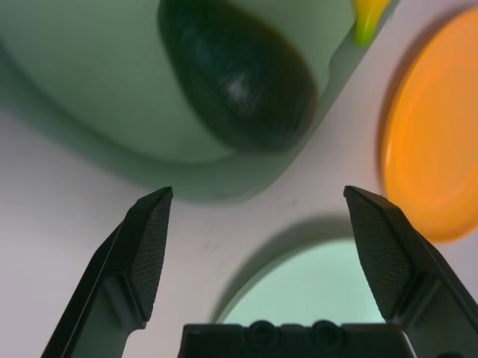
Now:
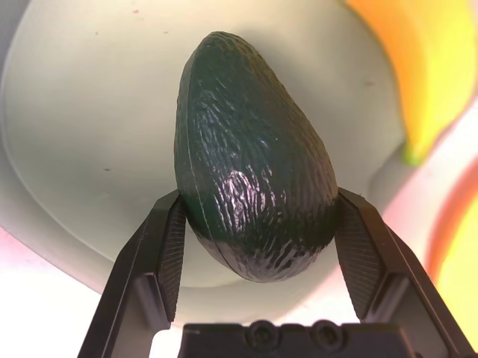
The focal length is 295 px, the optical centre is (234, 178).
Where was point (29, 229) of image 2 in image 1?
[58, 124]
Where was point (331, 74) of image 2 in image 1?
out of view
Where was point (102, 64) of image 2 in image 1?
out of view
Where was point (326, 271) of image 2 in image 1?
[312, 137]
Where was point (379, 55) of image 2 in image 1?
out of view
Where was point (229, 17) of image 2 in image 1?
out of view
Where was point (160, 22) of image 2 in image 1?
out of view
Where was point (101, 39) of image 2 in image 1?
out of view
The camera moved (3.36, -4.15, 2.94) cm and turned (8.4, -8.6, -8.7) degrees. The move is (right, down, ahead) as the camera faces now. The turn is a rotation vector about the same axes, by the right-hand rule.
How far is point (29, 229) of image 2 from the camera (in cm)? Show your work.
In image 1: (58, 124)
Lens distortion: small
Without the rotation = (58, 124) rotated by (-8.4, 8.6, 8.7) degrees = (122, 150)
Parallax in x = 122 − 29 = 93 px
Pixels from centre = 122 − 234 = -112 px
Depth = (focal length × move right − pixels from centre × move ahead) ÷ parallax = (295 × 3.36 − (-112) × 2.94) ÷ 93 = (991.2 − (-329.28)) ÷ 93 = 1320.48 ÷ 93 = 14.2 cm
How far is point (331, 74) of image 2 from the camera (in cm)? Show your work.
In image 1: out of view, so can't triangulate
Estimated depth ≈ 14.9 cm
